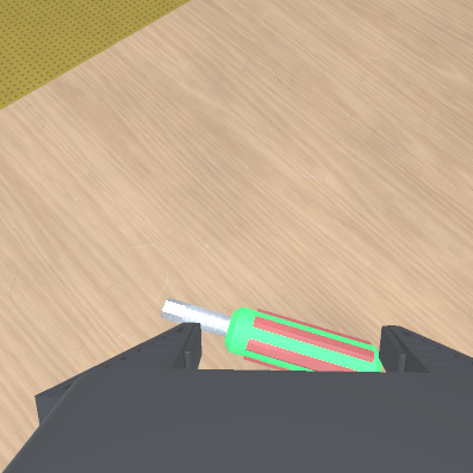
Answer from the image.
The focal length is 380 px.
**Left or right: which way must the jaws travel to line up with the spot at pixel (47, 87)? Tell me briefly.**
The lateral correction needed for the spot at pixel (47, 87) is to the left.

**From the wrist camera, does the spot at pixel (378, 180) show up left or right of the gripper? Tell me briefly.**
Relative to the gripper, the spot at pixel (378, 180) is on the right.

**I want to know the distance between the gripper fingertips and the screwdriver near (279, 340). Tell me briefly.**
The screwdriver near (279, 340) is located 2.3 centimeters from the end effector's fingertips.

